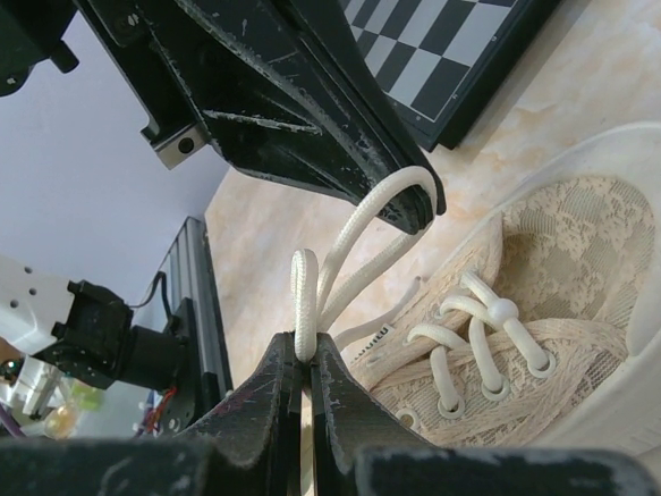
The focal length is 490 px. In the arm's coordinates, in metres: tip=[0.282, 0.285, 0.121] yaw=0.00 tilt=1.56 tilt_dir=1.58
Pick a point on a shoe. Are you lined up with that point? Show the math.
Shoe: at (604, 312)
Where the gripper would land, going straight down: (410, 385)
Offset right in the image ≈ 0.063 m
Offset up in the image ≈ 0.002 m
Image right, in the arm's axes = (cos(yaw), sin(yaw)) = (cos(0.00), sin(0.00)) = (1.000, 0.000)
Image up, in the arm's axes = (-sin(yaw), cos(yaw)) = (0.000, 1.000)
Move = offset right × image right + offset up × image up = 0.063 × (1.000, 0.000) + 0.002 × (0.000, 1.000) = (0.063, 0.002) m
Goal = tip + move = (0.282, 0.285) + (0.063, 0.002) = (0.345, 0.287) m
Length of the move = √(0.063² + 0.002²) = 0.063 m
Lined up (within 0.02 m)? 0.063 ≥ 0.02, so no
